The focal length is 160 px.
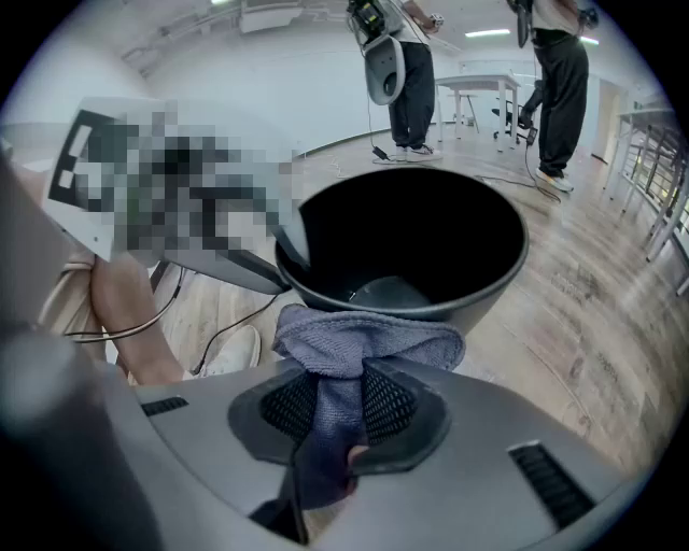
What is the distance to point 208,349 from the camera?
363 mm

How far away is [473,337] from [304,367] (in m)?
0.320

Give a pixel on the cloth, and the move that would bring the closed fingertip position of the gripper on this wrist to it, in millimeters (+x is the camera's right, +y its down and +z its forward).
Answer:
[366, 338], offset (20, -16, -19)

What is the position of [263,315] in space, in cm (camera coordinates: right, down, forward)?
(-21.8, 11.5, 40.4)

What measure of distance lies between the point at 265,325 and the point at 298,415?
1.195 ft

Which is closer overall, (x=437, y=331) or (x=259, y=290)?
(x=437, y=331)

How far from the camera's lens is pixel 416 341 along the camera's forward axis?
0.284ft

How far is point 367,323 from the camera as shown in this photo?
8.4 cm

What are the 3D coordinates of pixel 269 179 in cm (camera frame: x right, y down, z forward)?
(-5.4, -6.8, 10.2)

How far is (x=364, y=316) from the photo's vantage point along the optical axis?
0.082 m

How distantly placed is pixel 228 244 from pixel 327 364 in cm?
11.0

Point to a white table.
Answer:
[478, 81]

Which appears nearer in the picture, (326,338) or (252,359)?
(326,338)

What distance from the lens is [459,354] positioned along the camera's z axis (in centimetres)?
9.6

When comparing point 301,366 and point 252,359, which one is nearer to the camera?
point 301,366

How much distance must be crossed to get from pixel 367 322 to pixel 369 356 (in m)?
0.022

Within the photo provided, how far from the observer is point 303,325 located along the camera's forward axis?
83 mm

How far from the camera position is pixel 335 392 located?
0.084 m

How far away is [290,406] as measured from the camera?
6.3 cm
